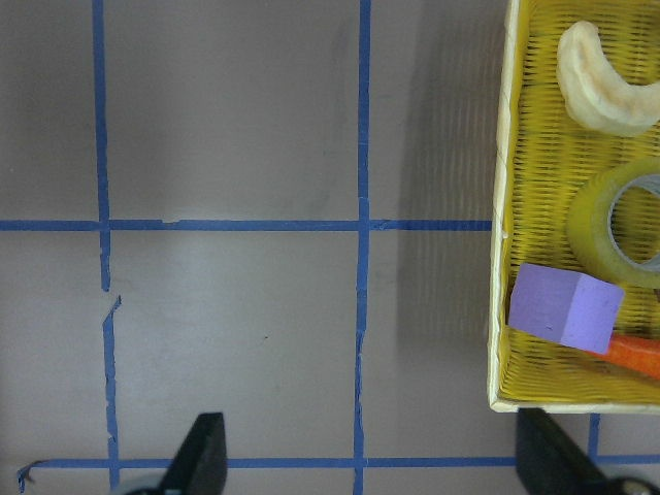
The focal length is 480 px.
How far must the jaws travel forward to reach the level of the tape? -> 25.0 centimetres.
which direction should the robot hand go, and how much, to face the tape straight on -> Right 20.7 centimetres; up 3.4 centimetres.
